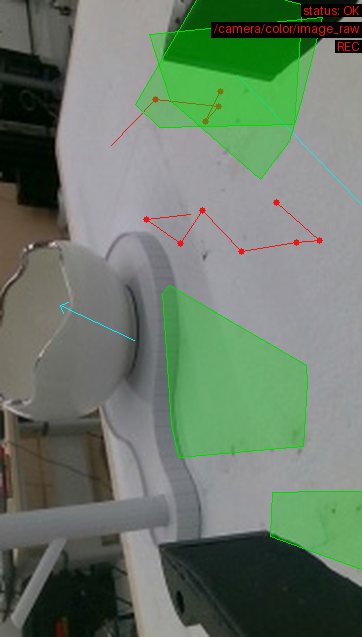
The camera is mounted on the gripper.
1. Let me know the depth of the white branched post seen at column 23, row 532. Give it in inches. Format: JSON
{"answer_in": 10.1}
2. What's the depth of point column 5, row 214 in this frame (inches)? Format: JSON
{"answer_in": 121.1}
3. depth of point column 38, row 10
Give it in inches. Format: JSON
{"answer_in": 158.7}
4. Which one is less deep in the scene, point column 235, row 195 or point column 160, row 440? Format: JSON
{"answer": "point column 235, row 195"}
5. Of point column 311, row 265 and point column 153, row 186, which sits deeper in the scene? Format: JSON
{"answer": "point column 153, row 186"}
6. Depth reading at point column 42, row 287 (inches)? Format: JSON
{"answer_in": 15.1}
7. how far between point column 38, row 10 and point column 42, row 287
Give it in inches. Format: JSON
{"answer_in": 178.9}
